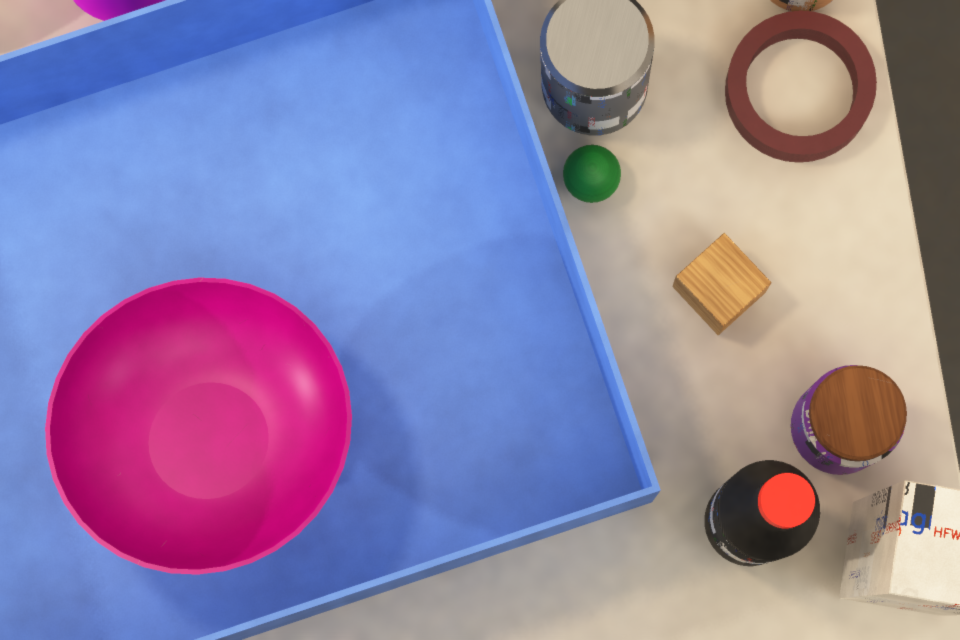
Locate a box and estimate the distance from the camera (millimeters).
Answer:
(905,549), 1110 millimeters

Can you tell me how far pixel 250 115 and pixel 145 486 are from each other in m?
0.277

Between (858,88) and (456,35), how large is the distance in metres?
0.281

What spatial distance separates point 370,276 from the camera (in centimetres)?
135.2

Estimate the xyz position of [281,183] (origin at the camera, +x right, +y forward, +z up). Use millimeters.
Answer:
(-138, 1364, 95)

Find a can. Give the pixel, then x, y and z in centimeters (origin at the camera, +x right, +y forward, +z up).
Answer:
(596, 63), at (7.5, 125.8, 16.5)

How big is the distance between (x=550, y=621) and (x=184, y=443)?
0.272 meters

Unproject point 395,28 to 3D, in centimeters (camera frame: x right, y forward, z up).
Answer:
(-5.9, 137.8, 20.5)

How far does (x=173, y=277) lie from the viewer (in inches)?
53.44

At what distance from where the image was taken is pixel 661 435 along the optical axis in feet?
4.361

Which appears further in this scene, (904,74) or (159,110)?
(904,74)

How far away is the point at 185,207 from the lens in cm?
136.5

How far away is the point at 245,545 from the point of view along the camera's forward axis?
1.241m

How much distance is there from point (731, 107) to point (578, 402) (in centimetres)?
22.8

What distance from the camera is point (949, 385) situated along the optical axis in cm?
212.5

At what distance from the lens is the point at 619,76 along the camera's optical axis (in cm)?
125.6

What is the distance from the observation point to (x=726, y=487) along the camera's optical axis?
3.882 ft

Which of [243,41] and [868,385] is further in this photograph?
[243,41]
